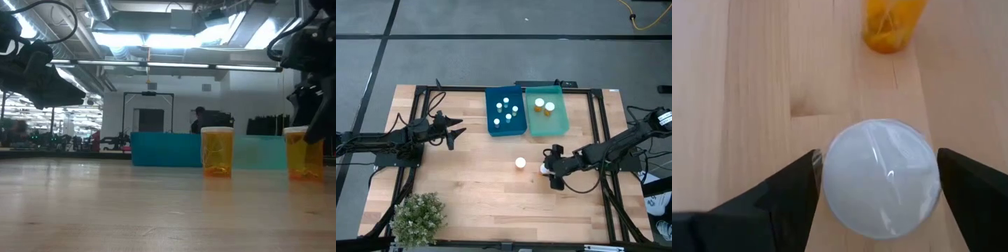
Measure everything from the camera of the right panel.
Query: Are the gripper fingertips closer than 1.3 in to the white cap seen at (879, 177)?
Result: yep
